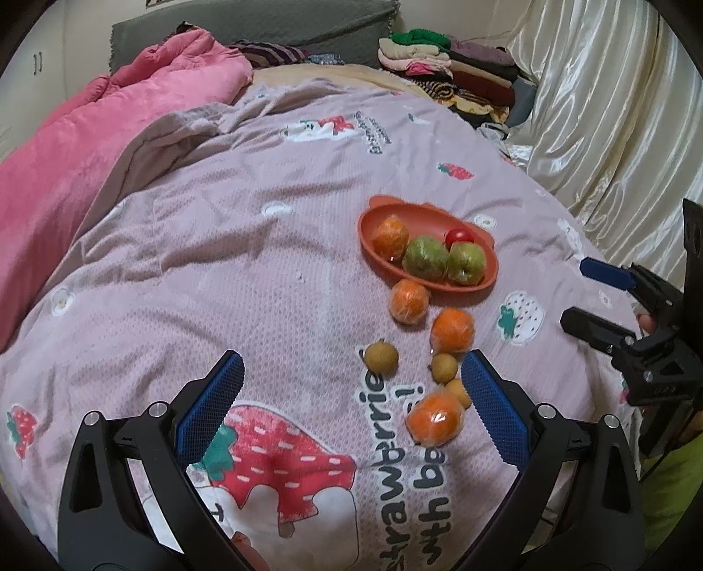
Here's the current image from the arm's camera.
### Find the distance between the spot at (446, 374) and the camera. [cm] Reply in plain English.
Seen from the camera, the spot at (446, 374) lies at a depth of 19.4 centimetres.

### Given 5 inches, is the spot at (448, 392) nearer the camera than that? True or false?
False.

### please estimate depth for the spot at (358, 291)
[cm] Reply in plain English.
The estimated depth of the spot at (358, 291) from the camera is 23.8 centimetres.

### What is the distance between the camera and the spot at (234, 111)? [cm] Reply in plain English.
From the viewpoint of this photo, the spot at (234, 111) is 44.1 centimetres away.

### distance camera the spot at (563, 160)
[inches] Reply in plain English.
Along the camera's viewing axis, the spot at (563, 160) is 39.8 inches out.

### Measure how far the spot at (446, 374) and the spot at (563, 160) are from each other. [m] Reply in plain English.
The distance from the spot at (446, 374) to the spot at (563, 160) is 1.524 metres.

